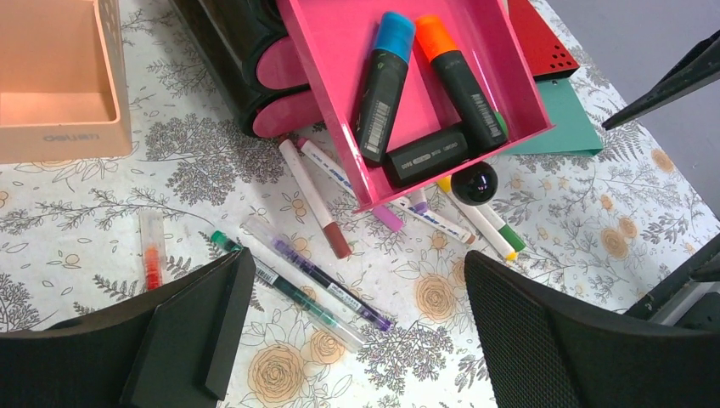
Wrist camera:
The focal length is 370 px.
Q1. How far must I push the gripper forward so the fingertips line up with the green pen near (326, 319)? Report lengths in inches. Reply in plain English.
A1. The axial distance from the jaws to the green pen near (326, 319) is 1.3 in.

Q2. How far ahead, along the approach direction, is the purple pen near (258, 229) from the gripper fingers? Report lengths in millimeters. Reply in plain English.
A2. The approach depth from the fingertips to the purple pen near (258, 229) is about 92 mm.

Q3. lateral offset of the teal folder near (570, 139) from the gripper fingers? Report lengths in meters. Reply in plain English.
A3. The off-center distance of the teal folder near (570, 139) from the gripper centerline is 0.268 m to the right.

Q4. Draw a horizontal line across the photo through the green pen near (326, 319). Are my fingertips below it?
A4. No.

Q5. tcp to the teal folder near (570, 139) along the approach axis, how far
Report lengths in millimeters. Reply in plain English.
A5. Along the gripper's pointing direction, the teal folder near (570, 139) lies ahead of the fingertips by 282 mm.

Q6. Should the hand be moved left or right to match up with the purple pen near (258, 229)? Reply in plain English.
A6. Relative to the gripper, the purple pen near (258, 229) is on the left.

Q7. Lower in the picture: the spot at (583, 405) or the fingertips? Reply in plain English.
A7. The spot at (583, 405) is lower in the picture.

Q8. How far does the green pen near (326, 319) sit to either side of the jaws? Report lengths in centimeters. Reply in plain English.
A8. Relative to the jaws, the side-to-side position of the green pen near (326, 319) is 2.5 cm to the left.

